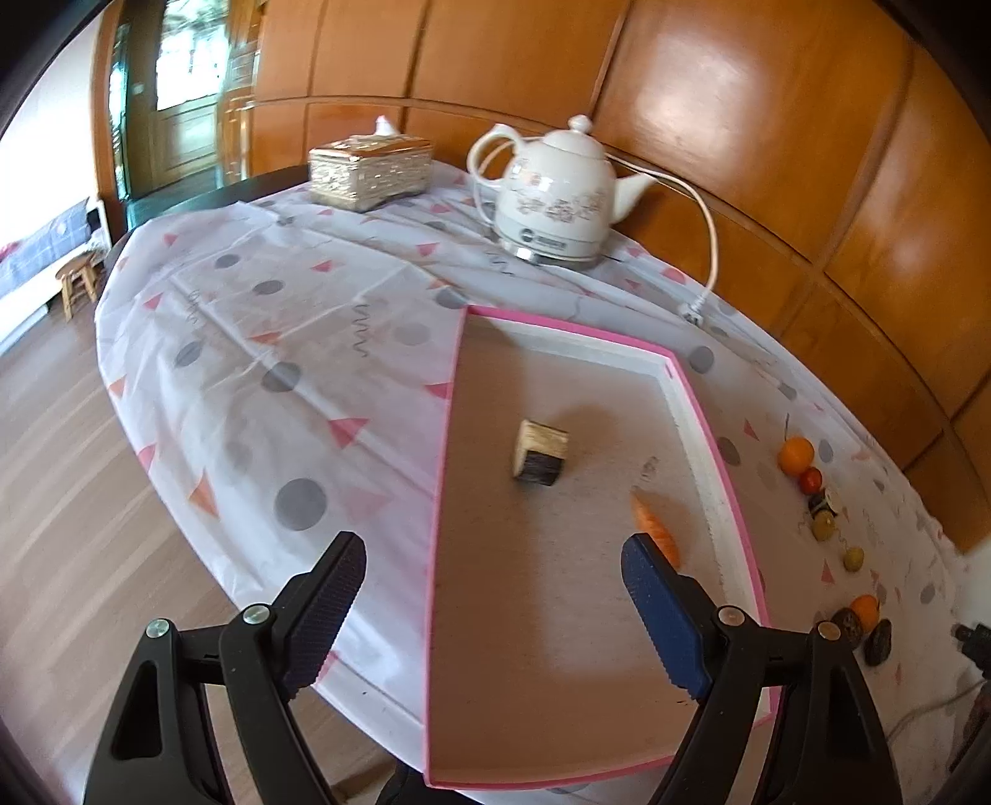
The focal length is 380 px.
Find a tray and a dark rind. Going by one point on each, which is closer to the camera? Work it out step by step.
Tray: pixel (609, 444), depth: about 26.0 cm
Dark rind: pixel (541, 457), depth: about 20.5 cm
Depths: 20.5 < 26.0
Closer to the camera: dark rind
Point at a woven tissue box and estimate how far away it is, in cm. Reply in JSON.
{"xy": [370, 171], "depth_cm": 42.3}
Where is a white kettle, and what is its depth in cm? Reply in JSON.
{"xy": [561, 192], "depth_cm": 36.9}
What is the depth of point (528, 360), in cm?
29.8
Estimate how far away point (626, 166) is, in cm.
43.4
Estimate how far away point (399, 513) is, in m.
0.197
